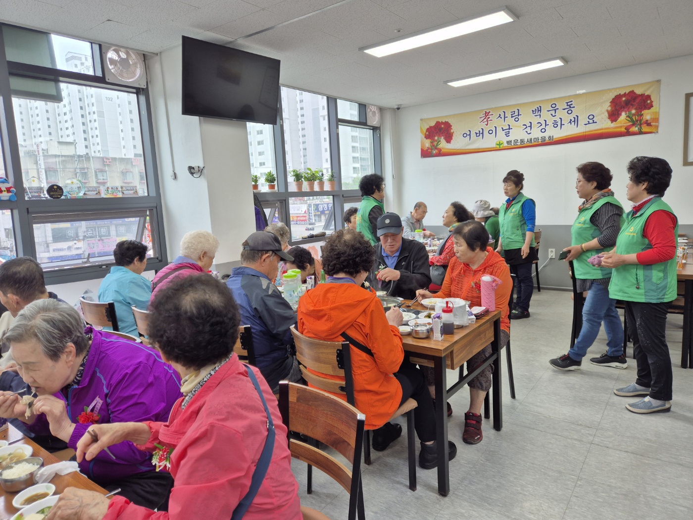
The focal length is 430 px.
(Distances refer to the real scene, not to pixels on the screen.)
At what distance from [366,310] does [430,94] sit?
17.7 feet

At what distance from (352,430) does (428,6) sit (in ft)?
10.7

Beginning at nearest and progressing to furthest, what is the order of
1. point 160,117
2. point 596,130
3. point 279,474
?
1. point 279,474
2. point 160,117
3. point 596,130

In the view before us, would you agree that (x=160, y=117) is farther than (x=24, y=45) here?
Yes

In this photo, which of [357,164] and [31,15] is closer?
[31,15]

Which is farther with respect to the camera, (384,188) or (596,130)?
(384,188)

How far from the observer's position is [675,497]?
1939mm

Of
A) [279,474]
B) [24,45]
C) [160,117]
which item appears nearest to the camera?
[279,474]

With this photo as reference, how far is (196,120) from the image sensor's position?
13.3ft

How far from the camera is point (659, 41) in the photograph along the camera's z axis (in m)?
4.48

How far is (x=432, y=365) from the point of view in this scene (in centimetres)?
203

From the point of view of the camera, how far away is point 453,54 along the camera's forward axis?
4.55 meters

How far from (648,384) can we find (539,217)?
12.5 ft

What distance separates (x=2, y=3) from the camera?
2930mm

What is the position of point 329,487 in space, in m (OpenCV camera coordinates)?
(-0.09, 1.14, 2.17)

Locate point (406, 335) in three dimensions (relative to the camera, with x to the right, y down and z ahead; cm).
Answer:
(30, 37, 214)

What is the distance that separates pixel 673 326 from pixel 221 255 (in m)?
4.54

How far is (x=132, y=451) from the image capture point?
1283mm

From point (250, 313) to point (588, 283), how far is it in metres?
2.59

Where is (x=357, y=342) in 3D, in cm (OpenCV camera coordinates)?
(5, 35, 183)

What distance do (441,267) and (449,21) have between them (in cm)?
219

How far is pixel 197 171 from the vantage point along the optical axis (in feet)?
13.6

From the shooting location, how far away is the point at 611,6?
3.53 m
